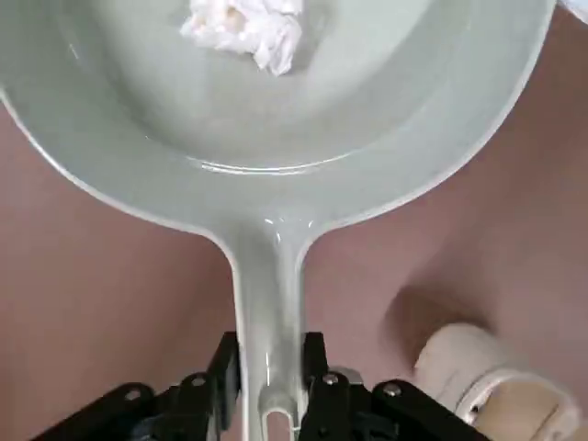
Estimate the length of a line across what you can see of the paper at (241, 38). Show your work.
Physical span ~ 5.7 cm
Edge pixels: (188, 38), (300, 38)
Apparent span = 300 - 188 = 112 px
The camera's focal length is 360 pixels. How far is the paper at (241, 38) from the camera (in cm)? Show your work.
Distance from the camera = focal length * physical span / apparent span = 360 * 5.7 / 112 = 18.3 cm
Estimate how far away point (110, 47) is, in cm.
17.7
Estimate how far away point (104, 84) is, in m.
0.177
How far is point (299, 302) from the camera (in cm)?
14.5
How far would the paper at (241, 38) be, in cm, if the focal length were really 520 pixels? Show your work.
Distance from the camera = focal length * physical span / apparent span = 520 * 5.7 / 112 = 26.5 cm
